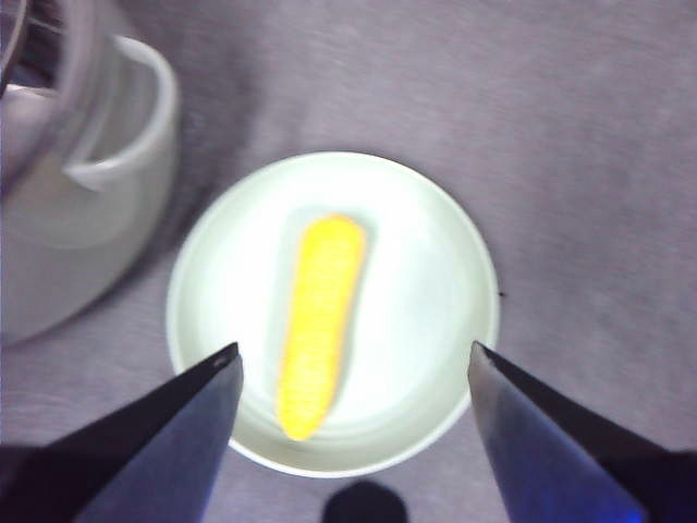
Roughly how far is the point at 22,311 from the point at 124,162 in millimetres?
101

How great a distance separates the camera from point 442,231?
0.324 m

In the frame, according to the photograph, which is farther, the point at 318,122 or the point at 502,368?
the point at 318,122

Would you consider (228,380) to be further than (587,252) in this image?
No

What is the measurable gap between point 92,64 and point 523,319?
0.919 ft

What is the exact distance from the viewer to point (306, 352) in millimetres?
281

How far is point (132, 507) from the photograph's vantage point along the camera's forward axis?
7.3 centimetres

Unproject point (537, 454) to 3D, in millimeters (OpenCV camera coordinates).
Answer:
(33, 35, 90)

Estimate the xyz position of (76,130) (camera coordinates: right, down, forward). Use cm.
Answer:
(-12.1, -5.6, 21.3)

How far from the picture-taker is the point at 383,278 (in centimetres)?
32.7

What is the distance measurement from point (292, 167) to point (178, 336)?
0.128 m

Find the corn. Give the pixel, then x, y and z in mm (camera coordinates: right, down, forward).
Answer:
(315, 323), at (-24, 36, 284)

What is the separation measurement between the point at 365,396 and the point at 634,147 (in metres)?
0.259

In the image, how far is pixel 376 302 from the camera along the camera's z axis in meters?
0.324

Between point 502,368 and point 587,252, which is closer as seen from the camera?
point 502,368

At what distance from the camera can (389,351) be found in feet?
1.041

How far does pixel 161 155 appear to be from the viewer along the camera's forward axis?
27.7 cm

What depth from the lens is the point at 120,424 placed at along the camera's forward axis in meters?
0.086

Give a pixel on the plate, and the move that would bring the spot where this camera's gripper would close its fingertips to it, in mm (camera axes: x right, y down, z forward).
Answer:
[436,272], offset (53, -17, 192)
